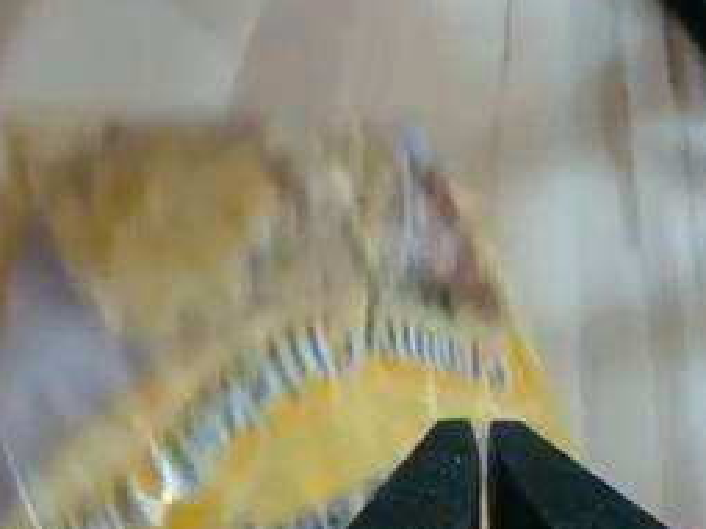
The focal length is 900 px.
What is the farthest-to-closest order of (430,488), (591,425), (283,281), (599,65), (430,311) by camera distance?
1. (599,65)
2. (591,425)
3. (430,311)
4. (283,281)
5. (430,488)

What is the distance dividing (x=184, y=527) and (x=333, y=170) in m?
0.071

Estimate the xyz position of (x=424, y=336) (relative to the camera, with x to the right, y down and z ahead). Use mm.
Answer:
(13, 13, 164)

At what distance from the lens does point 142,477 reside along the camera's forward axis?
0.113 metres

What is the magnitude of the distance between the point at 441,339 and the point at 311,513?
5.0cm

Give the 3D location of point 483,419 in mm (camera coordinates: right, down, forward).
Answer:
(25, 30, 171)

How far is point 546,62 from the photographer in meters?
0.340

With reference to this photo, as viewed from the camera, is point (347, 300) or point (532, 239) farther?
point (532, 239)

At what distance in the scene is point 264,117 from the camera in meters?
0.206

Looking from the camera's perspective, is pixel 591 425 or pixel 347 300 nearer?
pixel 347 300

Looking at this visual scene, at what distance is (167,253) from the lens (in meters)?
0.128

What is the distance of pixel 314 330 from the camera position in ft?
0.470

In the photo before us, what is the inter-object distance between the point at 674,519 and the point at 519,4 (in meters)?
0.195

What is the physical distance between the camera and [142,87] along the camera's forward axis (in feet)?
0.598

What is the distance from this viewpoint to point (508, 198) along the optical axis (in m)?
0.276

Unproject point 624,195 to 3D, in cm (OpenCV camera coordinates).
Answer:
(10.6, -2.7, 34.5)

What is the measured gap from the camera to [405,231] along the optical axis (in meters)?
0.171

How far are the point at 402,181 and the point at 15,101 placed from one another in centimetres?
7.1

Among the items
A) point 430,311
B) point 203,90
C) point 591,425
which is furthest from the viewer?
point 591,425

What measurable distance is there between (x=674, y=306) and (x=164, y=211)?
0.837ft

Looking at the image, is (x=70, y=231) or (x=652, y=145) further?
(x=652, y=145)

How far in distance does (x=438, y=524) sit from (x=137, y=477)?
51 millimetres

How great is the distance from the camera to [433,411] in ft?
0.524
